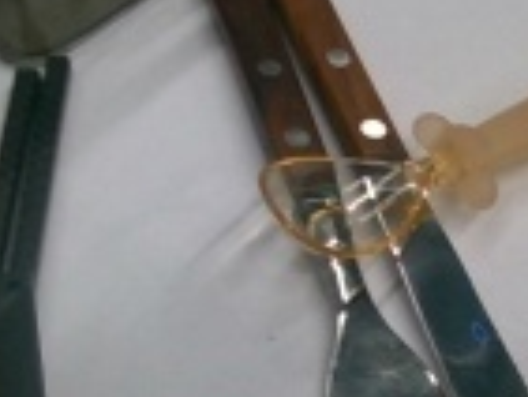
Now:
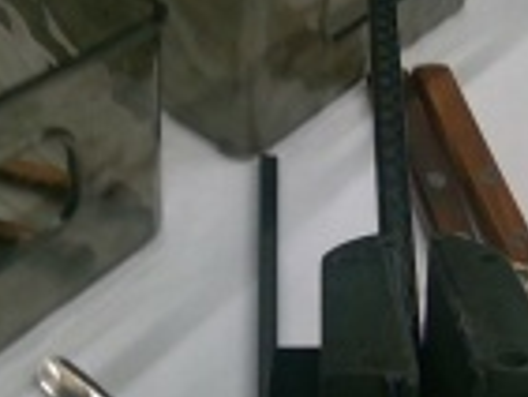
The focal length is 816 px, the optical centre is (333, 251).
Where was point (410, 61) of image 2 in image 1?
out of view
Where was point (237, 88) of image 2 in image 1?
out of view
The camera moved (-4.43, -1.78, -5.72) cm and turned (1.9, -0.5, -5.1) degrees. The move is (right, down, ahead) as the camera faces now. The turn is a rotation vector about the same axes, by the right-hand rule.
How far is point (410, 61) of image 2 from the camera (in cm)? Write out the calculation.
Same point in image 1: out of view, so can't triangulate
Estimated depth ~ 32.6 cm
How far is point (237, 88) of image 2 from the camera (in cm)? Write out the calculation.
Same point in image 1: out of view, so can't triangulate
Estimated depth ~ 25.3 cm
